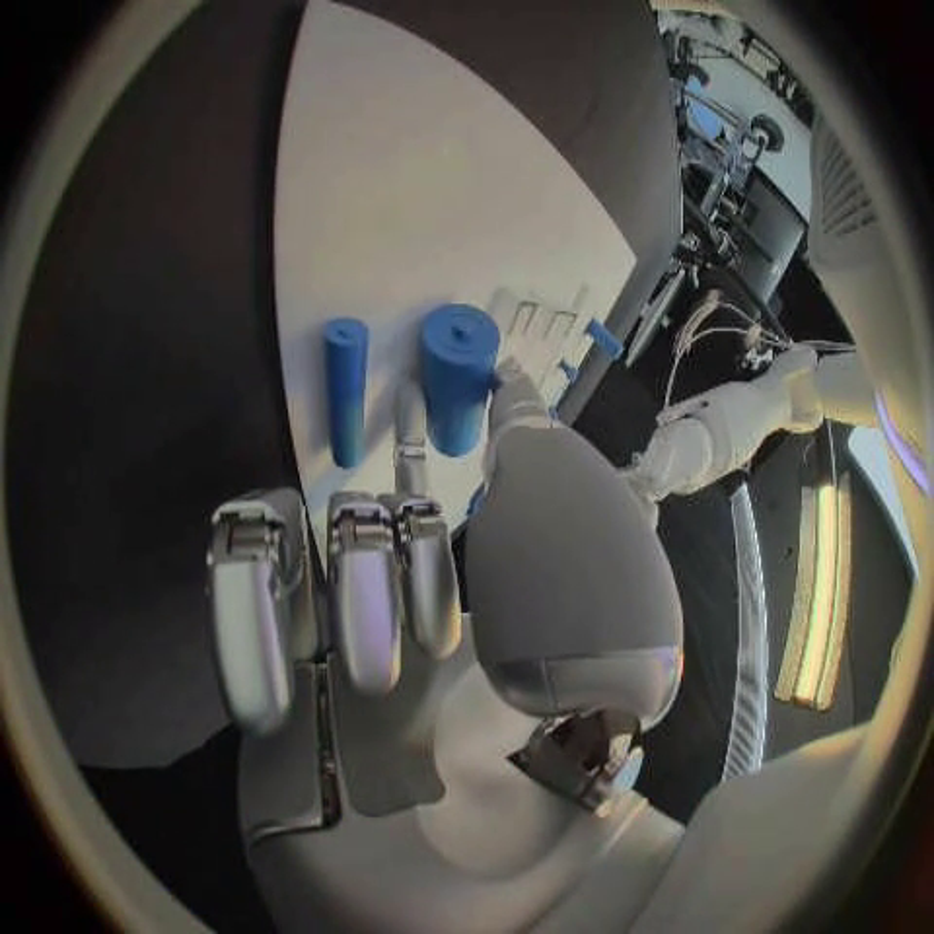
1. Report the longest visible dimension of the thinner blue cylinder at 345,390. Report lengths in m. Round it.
0.05
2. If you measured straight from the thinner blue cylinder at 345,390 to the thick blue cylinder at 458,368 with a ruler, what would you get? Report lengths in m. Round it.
0.04
